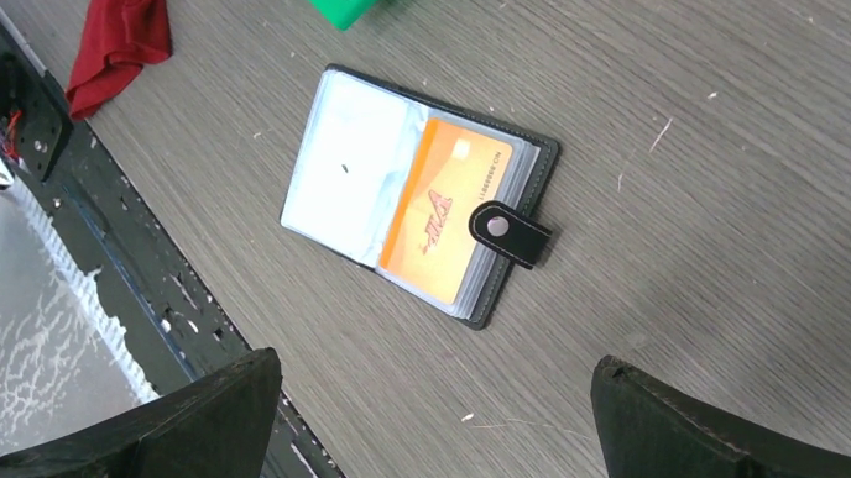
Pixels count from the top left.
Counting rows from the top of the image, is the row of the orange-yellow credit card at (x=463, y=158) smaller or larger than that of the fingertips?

Smaller.

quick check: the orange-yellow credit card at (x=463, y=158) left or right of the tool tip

Right.

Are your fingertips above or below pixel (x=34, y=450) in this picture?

Above.

